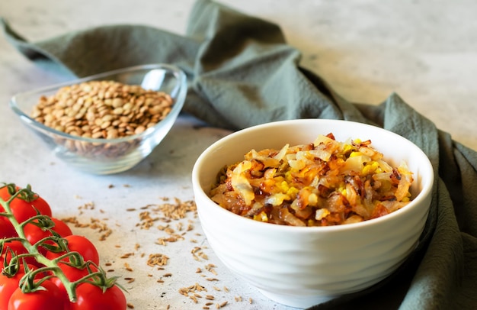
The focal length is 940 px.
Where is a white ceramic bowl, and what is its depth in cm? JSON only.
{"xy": [311, 247], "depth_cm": 48.5}
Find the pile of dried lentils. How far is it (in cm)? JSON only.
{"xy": [103, 110], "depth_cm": 69.0}
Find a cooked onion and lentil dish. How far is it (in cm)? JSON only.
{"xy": [313, 184], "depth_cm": 51.6}
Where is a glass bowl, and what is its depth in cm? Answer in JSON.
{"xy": [103, 146], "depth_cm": 66.0}
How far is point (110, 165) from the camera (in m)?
0.674
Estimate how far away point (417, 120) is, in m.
0.634
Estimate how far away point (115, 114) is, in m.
0.688
